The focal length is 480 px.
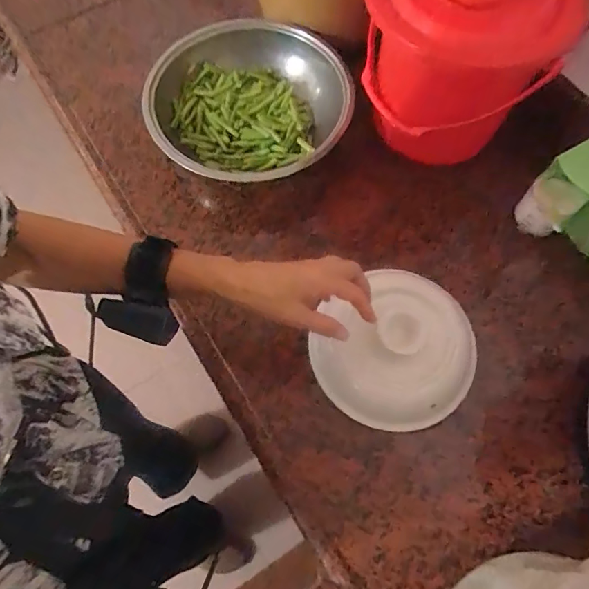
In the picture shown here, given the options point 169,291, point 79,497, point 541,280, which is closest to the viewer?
point 79,497

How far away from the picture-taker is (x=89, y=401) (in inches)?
17.29

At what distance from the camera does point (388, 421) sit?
53.2 centimetres

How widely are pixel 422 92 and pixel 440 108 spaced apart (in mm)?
29

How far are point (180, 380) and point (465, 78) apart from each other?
3.502 ft

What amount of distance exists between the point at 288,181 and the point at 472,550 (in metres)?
0.499

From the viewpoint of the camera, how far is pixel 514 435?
21.60 inches

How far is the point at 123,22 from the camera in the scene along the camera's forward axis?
2.573 feet

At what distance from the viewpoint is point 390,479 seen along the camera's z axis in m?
0.525

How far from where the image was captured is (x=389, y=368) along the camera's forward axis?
20.37 inches

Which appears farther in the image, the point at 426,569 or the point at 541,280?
the point at 541,280

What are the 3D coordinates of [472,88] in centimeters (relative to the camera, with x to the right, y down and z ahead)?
(19.0, -22.0, 50.8)

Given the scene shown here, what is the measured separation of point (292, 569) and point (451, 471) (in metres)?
0.803

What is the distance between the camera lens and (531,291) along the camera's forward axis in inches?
24.67

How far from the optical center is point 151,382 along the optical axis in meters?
1.308

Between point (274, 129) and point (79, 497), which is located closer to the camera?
point (79, 497)

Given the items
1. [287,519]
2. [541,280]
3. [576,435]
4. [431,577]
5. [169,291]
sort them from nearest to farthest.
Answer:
[169,291]
[431,577]
[576,435]
[541,280]
[287,519]

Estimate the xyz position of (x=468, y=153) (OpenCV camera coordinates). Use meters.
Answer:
(0.240, -0.195, 0.657)

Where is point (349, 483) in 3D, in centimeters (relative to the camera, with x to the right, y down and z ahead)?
(6.1, 20.9, 52.4)

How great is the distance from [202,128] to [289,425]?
0.422 m

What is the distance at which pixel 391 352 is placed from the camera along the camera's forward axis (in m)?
0.512

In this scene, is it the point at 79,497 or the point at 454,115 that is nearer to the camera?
the point at 79,497

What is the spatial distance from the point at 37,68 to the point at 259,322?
55.5 centimetres
